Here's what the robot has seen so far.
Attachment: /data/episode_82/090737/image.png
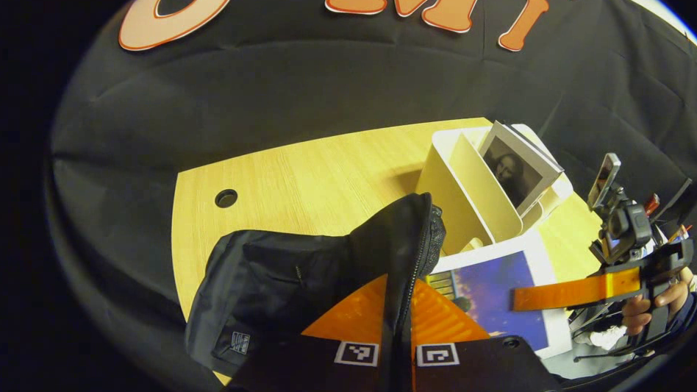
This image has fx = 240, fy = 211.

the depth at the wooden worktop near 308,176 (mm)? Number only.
569
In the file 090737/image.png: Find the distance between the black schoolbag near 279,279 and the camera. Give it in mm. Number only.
330
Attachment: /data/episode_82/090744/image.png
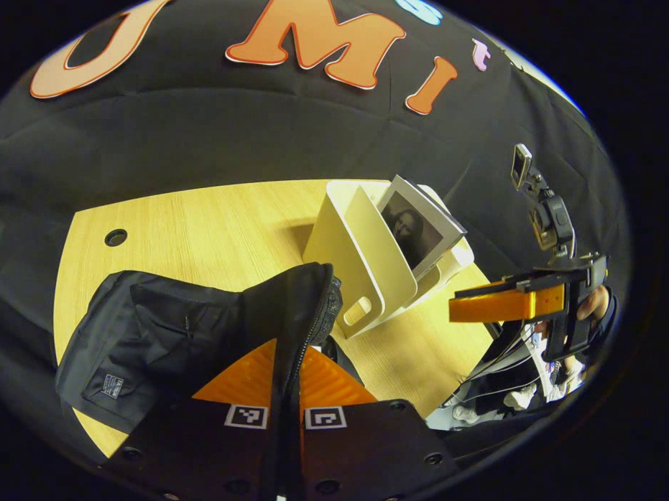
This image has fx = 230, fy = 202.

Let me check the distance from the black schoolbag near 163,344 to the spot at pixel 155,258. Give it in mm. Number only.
224
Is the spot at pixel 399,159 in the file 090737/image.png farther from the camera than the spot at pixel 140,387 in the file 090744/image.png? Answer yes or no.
yes
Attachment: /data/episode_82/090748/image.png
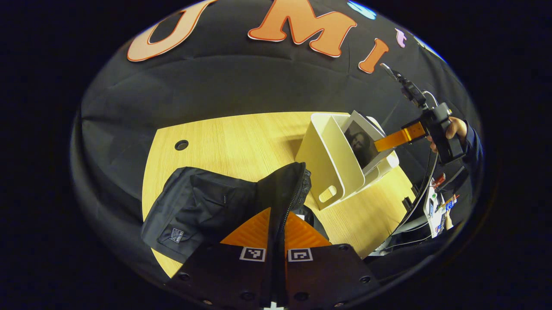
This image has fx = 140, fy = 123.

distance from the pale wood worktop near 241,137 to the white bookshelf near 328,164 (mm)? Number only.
343
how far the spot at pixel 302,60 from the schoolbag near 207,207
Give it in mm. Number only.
632
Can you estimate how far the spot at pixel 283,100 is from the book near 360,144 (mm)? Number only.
423
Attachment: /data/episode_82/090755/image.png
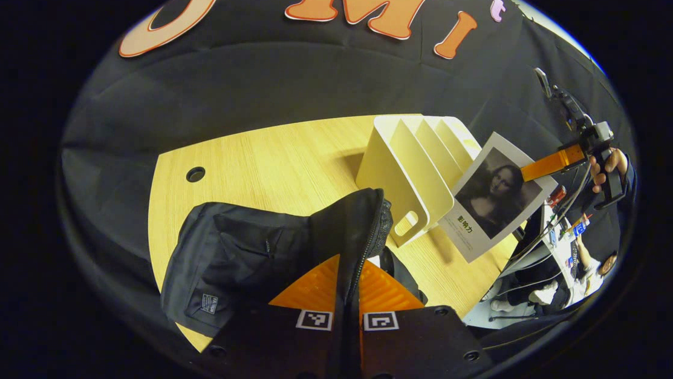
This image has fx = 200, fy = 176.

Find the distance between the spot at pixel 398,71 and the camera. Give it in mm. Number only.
539
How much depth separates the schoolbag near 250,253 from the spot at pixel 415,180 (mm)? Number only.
116
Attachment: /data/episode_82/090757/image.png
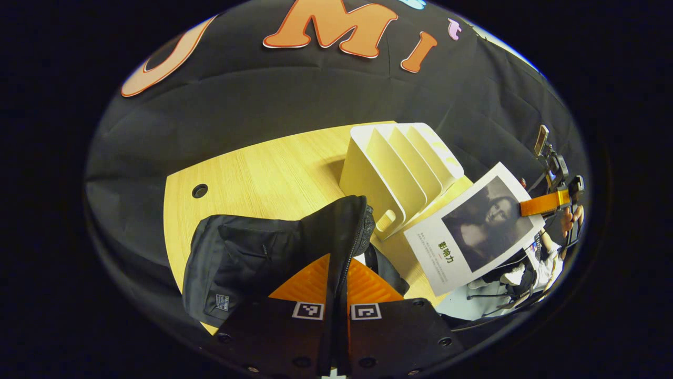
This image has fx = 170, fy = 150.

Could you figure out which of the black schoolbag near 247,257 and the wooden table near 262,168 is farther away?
wooden table
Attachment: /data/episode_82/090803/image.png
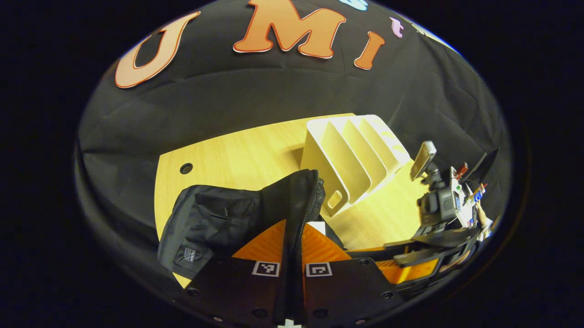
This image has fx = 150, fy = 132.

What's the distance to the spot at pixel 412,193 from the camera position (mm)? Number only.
472
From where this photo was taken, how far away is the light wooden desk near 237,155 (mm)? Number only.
525
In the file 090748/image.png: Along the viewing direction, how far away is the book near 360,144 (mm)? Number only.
330
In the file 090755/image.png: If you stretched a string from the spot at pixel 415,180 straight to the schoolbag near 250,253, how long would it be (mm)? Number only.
374
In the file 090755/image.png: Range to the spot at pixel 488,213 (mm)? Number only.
270
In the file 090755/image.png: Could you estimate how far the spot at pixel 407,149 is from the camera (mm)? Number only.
403
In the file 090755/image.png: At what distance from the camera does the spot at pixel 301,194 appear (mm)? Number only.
445
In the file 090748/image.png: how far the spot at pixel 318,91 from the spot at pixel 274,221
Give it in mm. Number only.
687
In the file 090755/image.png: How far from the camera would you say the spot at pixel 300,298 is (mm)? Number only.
83
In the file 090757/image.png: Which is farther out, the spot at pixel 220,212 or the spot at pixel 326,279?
spot at pixel 220,212
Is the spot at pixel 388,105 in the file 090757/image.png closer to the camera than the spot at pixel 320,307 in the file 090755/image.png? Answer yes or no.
no
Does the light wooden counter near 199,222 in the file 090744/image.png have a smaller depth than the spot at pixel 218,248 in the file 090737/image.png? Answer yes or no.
no
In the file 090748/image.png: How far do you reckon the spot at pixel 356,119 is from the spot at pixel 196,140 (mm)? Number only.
564
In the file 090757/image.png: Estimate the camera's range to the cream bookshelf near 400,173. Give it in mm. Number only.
373
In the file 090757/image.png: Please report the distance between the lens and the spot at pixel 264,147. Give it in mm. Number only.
553
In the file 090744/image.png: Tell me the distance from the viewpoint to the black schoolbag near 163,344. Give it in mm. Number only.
226
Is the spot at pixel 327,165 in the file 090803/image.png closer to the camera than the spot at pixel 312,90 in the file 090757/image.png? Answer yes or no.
yes
